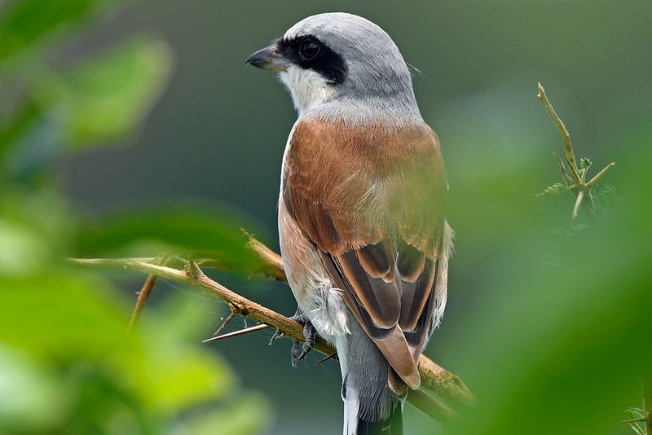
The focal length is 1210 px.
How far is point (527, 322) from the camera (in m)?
0.240
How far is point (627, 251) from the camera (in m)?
0.238
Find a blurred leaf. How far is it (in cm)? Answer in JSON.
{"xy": [169, 235], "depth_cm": 26.1}
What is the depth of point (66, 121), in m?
0.268
